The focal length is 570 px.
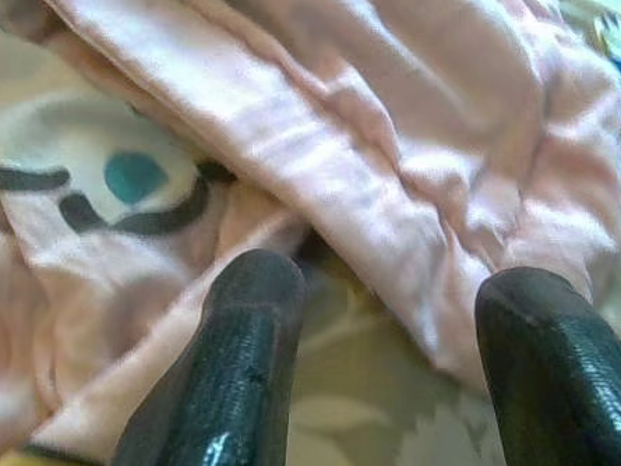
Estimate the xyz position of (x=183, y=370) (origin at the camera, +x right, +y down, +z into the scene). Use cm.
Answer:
(-1.5, 1.6, 6.7)

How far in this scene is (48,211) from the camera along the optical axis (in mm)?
195

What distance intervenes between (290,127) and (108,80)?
70 millimetres

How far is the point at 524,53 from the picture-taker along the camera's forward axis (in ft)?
0.763

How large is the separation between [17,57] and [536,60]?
20.6 centimetres

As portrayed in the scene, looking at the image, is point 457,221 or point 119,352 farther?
point 457,221

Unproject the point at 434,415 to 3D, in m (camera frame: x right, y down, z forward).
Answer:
(0.050, 0.074, 0.222)

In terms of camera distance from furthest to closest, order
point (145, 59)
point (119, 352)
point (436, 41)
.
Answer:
point (436, 41) → point (145, 59) → point (119, 352)

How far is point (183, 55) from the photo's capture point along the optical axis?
213mm

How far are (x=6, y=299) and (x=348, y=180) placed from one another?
0.393 feet

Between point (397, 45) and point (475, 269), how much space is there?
0.098 metres

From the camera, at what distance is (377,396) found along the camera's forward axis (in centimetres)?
22.2

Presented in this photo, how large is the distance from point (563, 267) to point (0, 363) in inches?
7.86

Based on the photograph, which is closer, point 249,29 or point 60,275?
point 60,275

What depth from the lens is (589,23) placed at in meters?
0.296

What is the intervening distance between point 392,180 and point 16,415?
148mm

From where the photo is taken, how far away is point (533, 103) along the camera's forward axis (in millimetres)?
233

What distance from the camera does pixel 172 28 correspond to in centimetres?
22.0

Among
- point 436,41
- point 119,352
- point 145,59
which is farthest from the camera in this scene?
point 436,41

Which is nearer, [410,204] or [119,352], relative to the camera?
[119,352]

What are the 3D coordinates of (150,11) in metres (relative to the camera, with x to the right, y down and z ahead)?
(-0.061, -0.084, 0.221)

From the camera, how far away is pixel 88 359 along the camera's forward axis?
0.581ft

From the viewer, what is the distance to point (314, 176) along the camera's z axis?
0.652 feet
